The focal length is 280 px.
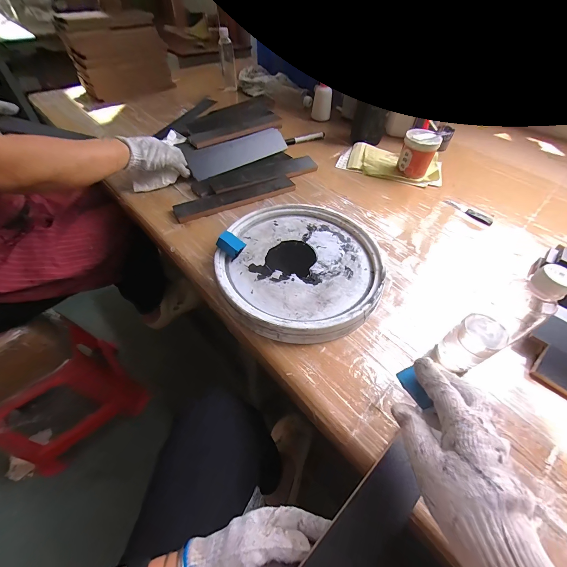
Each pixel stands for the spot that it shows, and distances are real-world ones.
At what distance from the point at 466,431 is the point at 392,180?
664mm

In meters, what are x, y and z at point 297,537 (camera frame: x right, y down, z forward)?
(0.014, 0.261, 0.284)

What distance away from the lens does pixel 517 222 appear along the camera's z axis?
0.648 meters

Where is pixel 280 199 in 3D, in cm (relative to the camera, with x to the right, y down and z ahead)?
(-0.6, -19.9, 65.6)

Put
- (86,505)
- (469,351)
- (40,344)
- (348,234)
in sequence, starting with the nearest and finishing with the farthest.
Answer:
(469,351)
(348,234)
(40,344)
(86,505)

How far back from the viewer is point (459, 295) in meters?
0.492

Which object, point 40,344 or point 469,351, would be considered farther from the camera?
point 40,344

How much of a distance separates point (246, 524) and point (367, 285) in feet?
1.172

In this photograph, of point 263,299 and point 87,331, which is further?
point 87,331

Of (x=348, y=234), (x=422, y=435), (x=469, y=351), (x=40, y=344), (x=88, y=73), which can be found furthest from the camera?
(x=88, y=73)

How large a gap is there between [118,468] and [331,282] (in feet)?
3.784

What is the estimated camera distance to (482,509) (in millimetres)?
183

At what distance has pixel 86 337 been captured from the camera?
43.81 inches

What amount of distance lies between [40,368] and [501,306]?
3.441 ft

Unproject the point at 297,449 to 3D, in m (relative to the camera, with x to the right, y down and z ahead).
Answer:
(0.039, 0.461, 0.769)

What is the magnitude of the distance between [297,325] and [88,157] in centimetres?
49.7

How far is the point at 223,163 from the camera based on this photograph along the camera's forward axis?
715 mm

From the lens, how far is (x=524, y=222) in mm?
649

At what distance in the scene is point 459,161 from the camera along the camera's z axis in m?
0.821

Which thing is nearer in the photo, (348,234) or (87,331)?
(348,234)

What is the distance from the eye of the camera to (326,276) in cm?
48.1

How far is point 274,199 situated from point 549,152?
958 mm

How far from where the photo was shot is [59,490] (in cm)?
97.5
